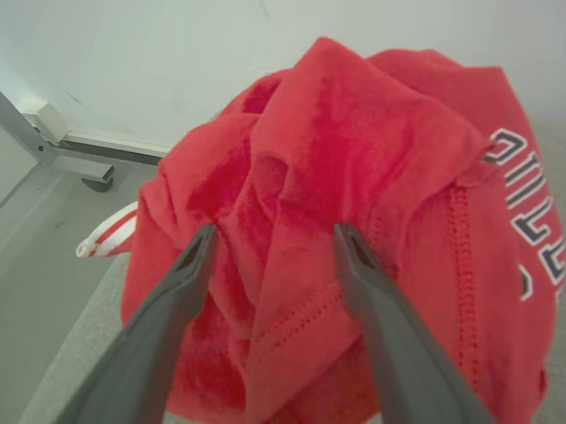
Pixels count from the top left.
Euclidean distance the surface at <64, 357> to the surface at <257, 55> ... 40.5 centimeters
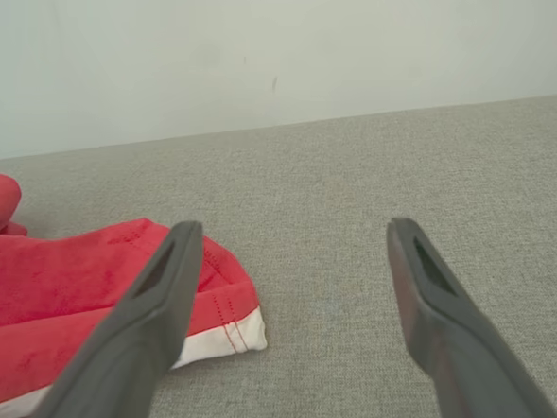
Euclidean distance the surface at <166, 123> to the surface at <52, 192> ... 28.1 centimeters
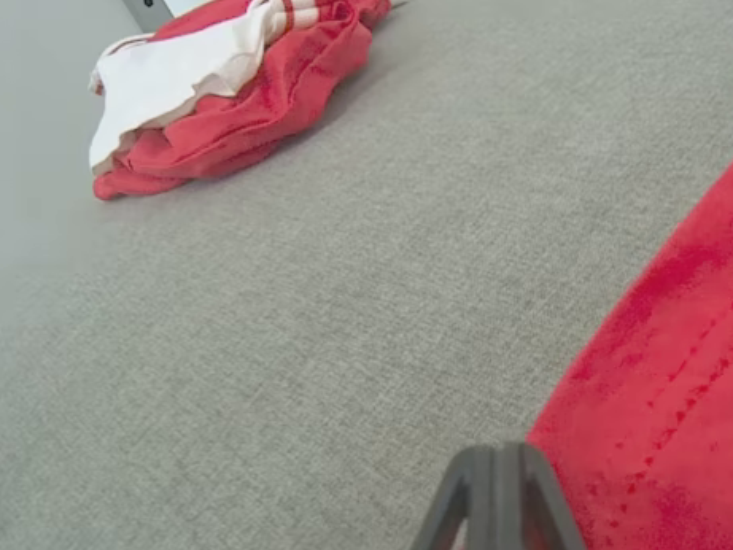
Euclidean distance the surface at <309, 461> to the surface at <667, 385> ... 10.4 centimeters
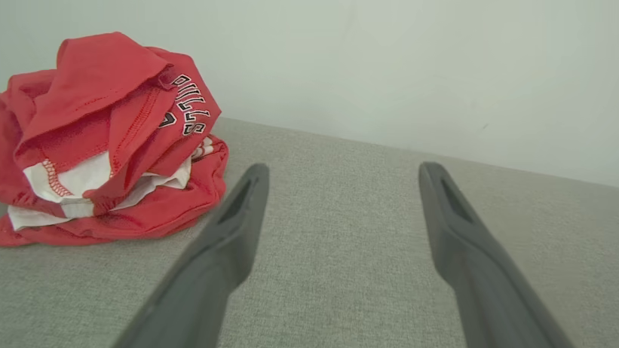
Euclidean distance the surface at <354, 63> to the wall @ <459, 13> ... 17.7 centimeters
